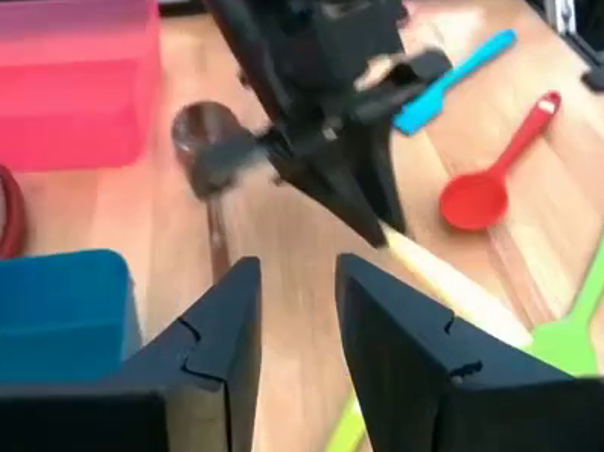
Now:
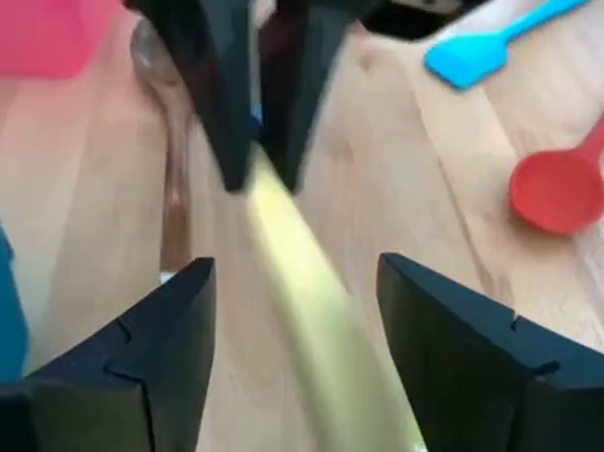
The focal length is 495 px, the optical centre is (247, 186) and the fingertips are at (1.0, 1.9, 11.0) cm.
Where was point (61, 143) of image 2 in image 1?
[136, 210]
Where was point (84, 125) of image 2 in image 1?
[149, 194]
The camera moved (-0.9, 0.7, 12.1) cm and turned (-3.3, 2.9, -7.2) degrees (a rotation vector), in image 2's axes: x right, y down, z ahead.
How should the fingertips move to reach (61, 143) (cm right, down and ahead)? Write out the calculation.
Same point in image 1: (136, 210)
Lens distortion: small
Without the rotation = (136, 210) rotated by (3.3, -2.9, 7.2) degrees = (109, 166)
Shift in x = 109 - 61 = 48 px
Pixels from centre = 109 - 247 = -138 px
Depth = (focal length * move right - pixels from centre * move ahead) / shift = (495 * (-0.9) - (-138) * 12.1) / 48 = (-445.5 - (-1669.8)) / 48 = 1224.3 / 48 = 25.5 cm
Right of the camera = (x - centre x) * depth / focal length = (61 - 247) * 25.5 / 495 = -9.6 cm
Down from the camera = (y - centre y) * depth / focal length = (143 - 186) * 25.5 / 495 = -2.2 cm
From the fingertips = (right, down, depth) - fingertips = (-9.6, -2.2, 25.5) - (1.0, 1.9, 11.0) = (-10.6, -4.1, 14.5) cm
Between the fingers? no
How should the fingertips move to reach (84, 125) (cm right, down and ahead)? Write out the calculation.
Same point in image 1: (149, 194)
Lens distortion: small
Without the rotation = (149, 194) rotated by (3.3, -2.9, 7.2) degrees = (124, 151)
Shift in x = 124 - 84 = 40 px
Pixels from centre = 124 - 247 = -123 px
Depth = (focal length * move right - pixels from centre * move ahead) / shift = (495 * (-0.9) - (-123) * 12.1) / 40 = (-445.5 - (-1488.3)) / 40 = 1042.8 / 40 = 26.1 cm
Right of the camera = (x - centre x) * depth / focal length = (84 - 247) * 26.1 / 495 = -8.6 cm
Down from the camera = (y - centre y) * depth / focal length = (125 - 186) * 26.1 / 495 = -3.2 cm
From the fingertips = (right, down, depth) - fingertips = (-8.6, -3.2, 26.1) - (1.0, 1.9, 11.0) = (-9.6, -5.1, 15.1) cm
Between the fingers? no
